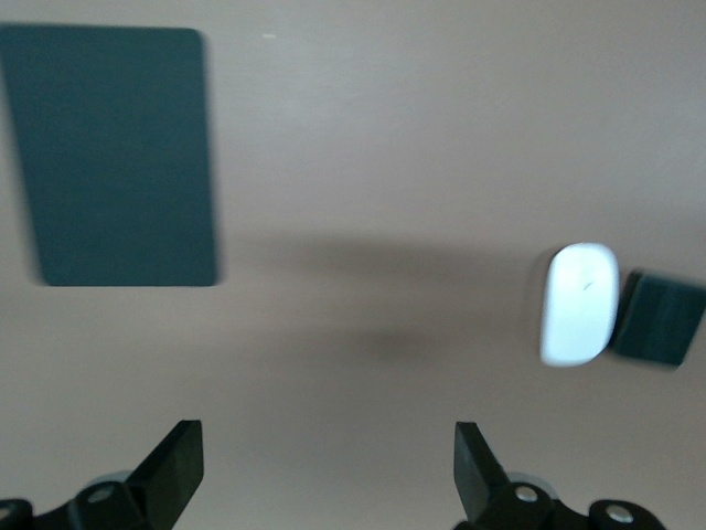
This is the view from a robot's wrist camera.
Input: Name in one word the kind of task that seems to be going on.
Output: Manipulation
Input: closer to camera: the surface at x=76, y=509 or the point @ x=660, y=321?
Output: surface at x=76, y=509
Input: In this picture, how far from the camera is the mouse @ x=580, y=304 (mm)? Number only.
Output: 381
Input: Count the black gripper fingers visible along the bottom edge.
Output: Two fingers
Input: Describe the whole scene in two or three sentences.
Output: A plain, light greyish surface is seen from above, with a dark teal rounded rectangular pad at the upper left. At the right, a white computer mouse sits beside a small dark green block-like object. Two black gripper fingers reach in from the bottom edge.
